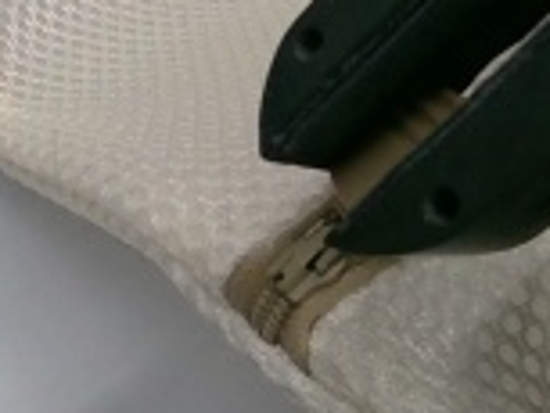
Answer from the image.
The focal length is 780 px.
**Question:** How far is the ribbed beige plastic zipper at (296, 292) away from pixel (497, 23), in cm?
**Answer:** About 3.8 cm apart.

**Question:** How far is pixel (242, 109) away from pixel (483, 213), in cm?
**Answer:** About 10.5 cm apart.

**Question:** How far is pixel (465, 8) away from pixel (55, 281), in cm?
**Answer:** About 10.3 cm apart.

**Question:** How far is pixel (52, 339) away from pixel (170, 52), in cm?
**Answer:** About 7.4 cm apart.

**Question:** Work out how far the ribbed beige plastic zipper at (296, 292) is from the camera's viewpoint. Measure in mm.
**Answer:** Estimated at 97 mm.

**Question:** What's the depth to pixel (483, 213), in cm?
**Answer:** It's 7.0 cm away.

